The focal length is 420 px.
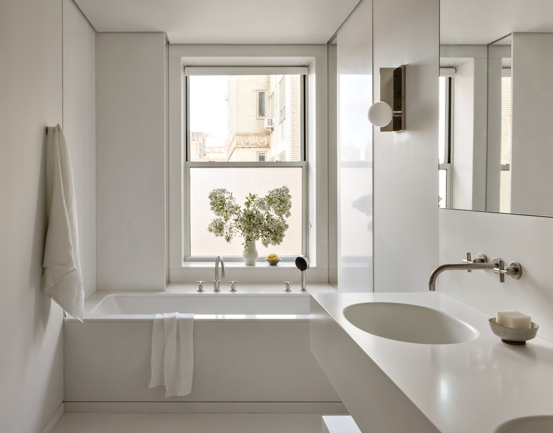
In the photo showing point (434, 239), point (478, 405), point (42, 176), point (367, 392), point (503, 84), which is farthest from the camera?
point (42, 176)

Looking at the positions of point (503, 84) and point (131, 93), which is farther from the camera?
point (131, 93)

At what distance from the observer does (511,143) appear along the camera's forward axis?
127cm

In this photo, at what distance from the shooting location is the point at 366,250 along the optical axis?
8.64ft

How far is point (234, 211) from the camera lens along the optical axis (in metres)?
3.66

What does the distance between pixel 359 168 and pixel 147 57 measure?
1.92 m

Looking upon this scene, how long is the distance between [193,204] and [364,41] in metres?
2.03

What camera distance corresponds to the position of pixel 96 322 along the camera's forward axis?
2.57 metres

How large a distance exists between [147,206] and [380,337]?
257 cm

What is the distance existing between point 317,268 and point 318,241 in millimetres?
233

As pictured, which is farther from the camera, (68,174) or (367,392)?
(68,174)

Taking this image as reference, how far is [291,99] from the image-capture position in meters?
3.84

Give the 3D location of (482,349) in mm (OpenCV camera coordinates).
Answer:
(530, 343, 1071)

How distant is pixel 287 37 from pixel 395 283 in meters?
2.23

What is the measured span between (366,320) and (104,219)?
2497 mm

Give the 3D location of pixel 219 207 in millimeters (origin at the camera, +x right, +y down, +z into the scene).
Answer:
(-497, -81, 3637)

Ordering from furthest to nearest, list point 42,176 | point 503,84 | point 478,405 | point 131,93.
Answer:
point 131,93 → point 42,176 → point 503,84 → point 478,405

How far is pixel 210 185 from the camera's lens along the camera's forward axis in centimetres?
381

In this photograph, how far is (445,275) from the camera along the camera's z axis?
1.69 m

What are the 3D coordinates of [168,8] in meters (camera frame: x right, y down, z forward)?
(-0.75, -1.43, 2.87)

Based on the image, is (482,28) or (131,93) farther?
(131,93)

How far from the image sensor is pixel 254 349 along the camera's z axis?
255cm

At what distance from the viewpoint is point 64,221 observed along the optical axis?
7.27 feet
